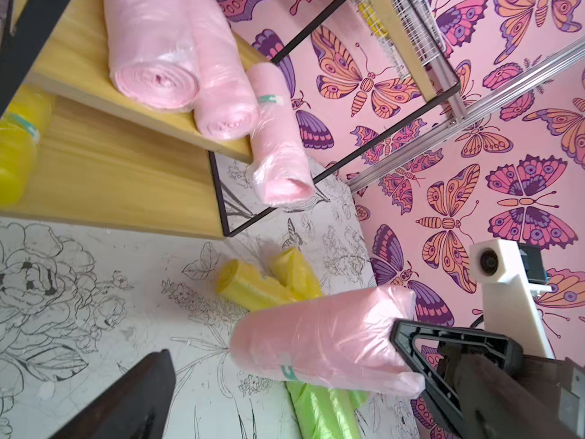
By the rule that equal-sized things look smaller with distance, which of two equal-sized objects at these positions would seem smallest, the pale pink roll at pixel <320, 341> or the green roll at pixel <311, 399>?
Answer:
The green roll
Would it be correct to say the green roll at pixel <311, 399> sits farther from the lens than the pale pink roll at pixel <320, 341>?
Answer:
Yes
